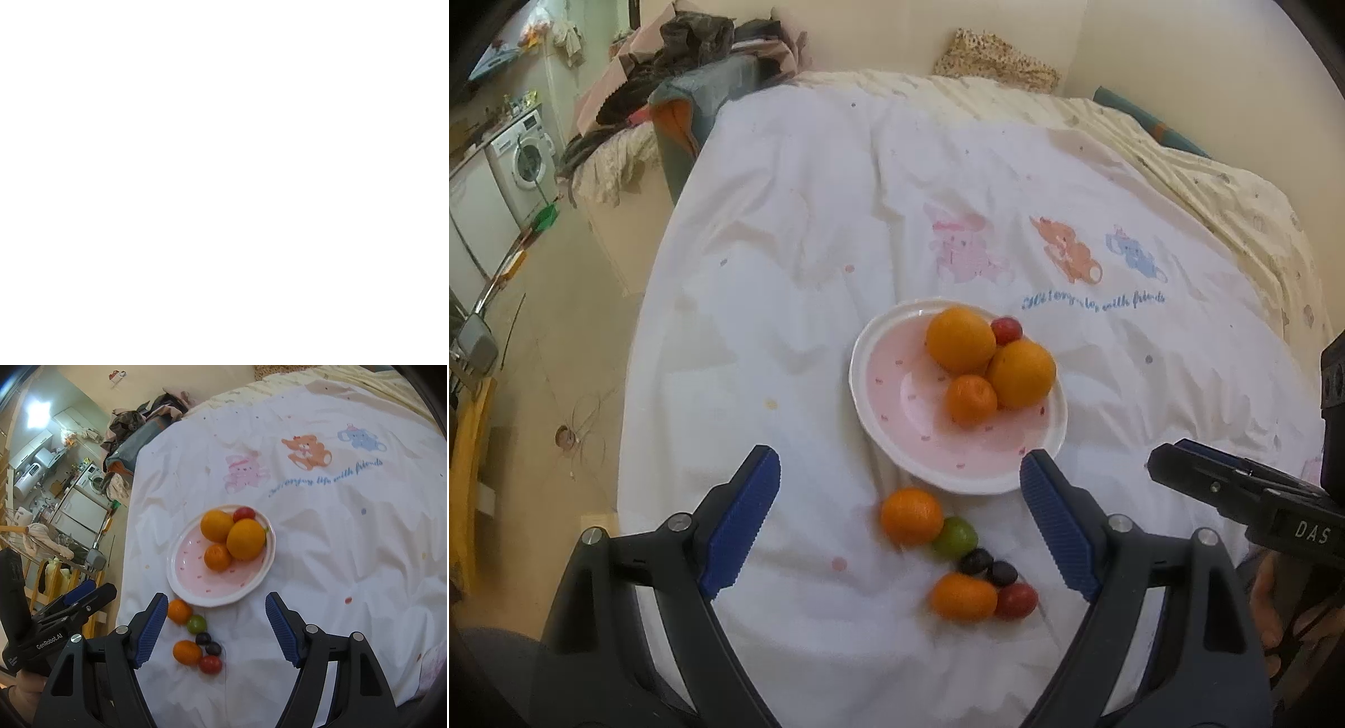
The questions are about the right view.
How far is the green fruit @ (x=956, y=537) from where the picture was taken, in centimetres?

I'd estimate 21.5 cm.

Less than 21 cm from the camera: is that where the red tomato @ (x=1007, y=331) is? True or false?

False.

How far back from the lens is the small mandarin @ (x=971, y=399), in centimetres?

Around 27.0 cm.

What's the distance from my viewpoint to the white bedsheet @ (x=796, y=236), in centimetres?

Maybe 37.1 cm.

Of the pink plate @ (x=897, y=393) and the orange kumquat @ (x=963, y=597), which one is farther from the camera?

My answer is the pink plate.

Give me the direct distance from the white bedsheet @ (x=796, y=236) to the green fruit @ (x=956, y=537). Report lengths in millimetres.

347 mm

